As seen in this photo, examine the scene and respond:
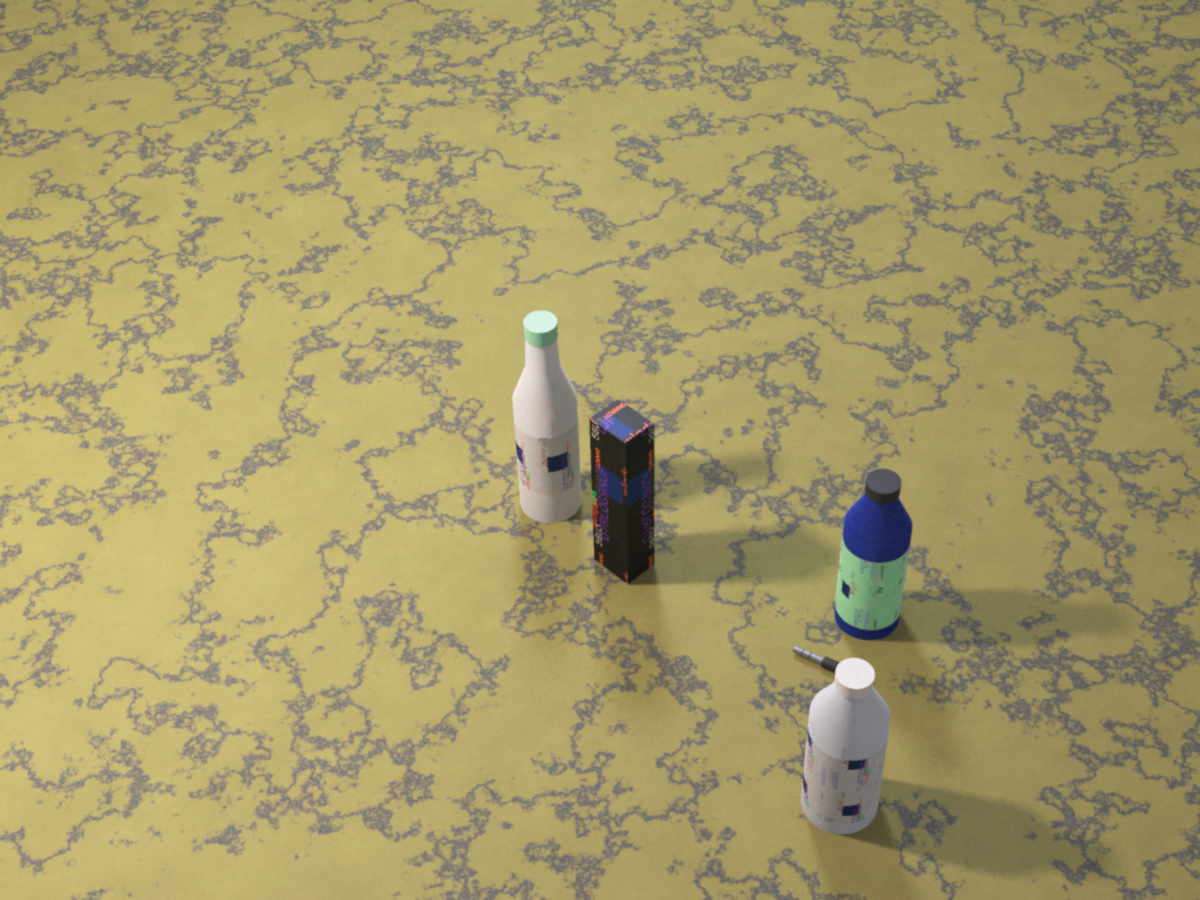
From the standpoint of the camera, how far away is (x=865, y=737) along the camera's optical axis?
4.640ft

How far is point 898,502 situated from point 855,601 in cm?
11.2

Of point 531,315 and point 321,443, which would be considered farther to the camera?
point 321,443

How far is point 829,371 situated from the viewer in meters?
1.903

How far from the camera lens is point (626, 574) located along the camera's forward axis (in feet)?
5.544

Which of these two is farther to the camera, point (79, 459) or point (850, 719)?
point (79, 459)

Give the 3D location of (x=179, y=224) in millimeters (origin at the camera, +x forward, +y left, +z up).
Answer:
(2108, 489, 262)

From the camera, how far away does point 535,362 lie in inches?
64.24

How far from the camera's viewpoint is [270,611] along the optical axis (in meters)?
1.685

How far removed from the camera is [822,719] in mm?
1423

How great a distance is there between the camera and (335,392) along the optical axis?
189.7cm

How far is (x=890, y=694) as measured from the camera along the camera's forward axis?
1601mm

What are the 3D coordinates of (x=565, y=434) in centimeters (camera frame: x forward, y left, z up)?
(168.2, 3.2, 1.4)

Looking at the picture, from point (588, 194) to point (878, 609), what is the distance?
72.9 centimetres

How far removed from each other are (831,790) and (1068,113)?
1.102m

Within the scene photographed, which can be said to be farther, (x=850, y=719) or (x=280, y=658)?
(x=280, y=658)

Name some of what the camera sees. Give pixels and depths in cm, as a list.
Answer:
- box [622,490]: 161.4 cm

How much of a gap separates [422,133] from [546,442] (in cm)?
68.8
